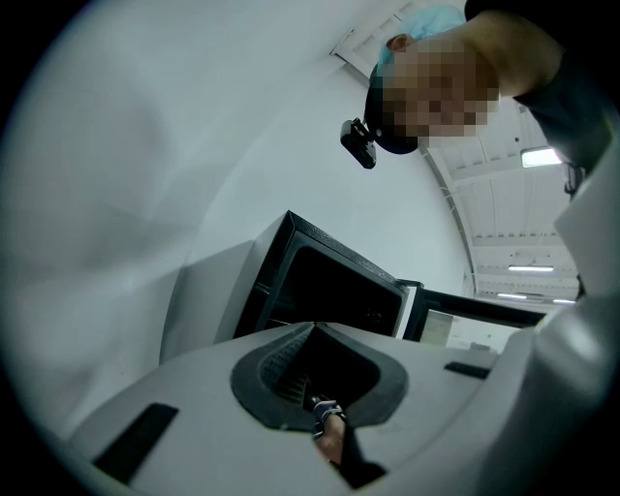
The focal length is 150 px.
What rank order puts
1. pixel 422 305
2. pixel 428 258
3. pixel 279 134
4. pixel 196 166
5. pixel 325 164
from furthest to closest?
pixel 428 258, pixel 325 164, pixel 279 134, pixel 196 166, pixel 422 305

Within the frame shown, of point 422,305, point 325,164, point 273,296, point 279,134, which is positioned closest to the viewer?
point 273,296

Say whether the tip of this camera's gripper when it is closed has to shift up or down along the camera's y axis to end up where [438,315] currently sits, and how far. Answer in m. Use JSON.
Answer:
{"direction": "down", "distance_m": 0.112}

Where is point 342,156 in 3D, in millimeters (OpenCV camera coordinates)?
(154, -453, 649)

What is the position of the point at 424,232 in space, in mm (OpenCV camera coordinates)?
(989, -128, 1087)

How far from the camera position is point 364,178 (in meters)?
0.717

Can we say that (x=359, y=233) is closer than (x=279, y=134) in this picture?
No

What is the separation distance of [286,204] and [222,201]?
0.212 metres

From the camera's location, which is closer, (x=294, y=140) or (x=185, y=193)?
(x=185, y=193)

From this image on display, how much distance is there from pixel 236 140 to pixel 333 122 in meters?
0.540

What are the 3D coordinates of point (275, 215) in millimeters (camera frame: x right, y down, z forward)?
(-121, -109, 481)

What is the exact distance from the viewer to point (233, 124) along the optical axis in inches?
15.56

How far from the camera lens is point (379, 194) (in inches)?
30.41

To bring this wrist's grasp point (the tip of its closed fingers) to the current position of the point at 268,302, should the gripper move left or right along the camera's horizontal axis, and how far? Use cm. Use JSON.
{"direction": "left", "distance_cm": 6.2}

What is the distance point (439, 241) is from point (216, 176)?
1946 mm

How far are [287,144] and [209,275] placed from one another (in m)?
0.548

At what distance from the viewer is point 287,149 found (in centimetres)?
51.0

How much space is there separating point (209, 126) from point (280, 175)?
1.019ft

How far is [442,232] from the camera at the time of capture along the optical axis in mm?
1394

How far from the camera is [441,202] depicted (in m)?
1.454

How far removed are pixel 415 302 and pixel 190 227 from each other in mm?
614

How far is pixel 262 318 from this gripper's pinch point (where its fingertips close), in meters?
0.100

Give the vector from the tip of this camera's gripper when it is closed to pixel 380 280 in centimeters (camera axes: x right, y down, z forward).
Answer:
(13.8, 1.6, 17.9)

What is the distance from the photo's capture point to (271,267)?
0.597 ft

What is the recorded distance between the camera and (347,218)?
64.2 centimetres

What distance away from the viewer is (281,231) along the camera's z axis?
7.70 inches

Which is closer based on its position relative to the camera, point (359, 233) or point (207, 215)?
point (207, 215)
